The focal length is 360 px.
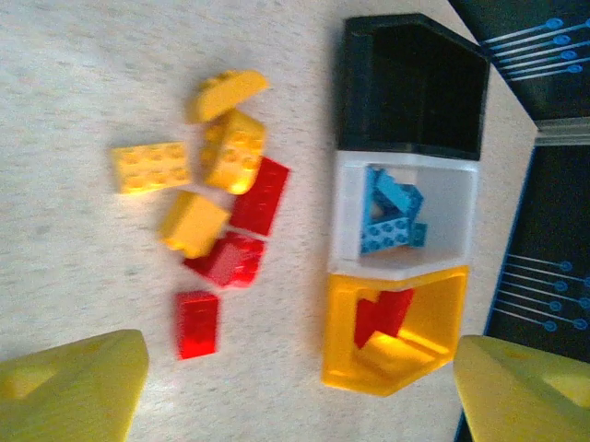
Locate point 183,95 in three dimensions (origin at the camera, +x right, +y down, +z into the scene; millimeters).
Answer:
(-85, -96, 273)

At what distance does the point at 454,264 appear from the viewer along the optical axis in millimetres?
406

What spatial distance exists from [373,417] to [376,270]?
26.4cm

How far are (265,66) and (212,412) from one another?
1.036ft

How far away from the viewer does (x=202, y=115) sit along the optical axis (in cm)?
25.3

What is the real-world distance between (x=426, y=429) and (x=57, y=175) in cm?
63.1

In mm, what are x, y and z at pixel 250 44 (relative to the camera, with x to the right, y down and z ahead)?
(-38, -148, 301)

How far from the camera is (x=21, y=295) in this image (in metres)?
0.23

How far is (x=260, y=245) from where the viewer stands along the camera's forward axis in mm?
307

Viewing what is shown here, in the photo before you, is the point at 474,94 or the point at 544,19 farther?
the point at 544,19

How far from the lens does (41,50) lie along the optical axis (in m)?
0.22

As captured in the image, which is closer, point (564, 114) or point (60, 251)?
point (60, 251)

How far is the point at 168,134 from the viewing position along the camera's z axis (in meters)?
0.27

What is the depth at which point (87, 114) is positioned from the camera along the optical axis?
0.24m

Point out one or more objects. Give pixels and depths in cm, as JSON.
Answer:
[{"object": "black bin", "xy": [355, 83], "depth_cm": 33.0}, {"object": "yellow bin", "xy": [343, 350], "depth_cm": 36.7}, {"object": "translucent white bin", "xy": [348, 221], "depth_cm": 34.7}]

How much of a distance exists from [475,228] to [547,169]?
25.4 centimetres

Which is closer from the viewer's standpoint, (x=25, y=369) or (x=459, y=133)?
(x=25, y=369)

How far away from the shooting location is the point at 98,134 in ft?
0.79
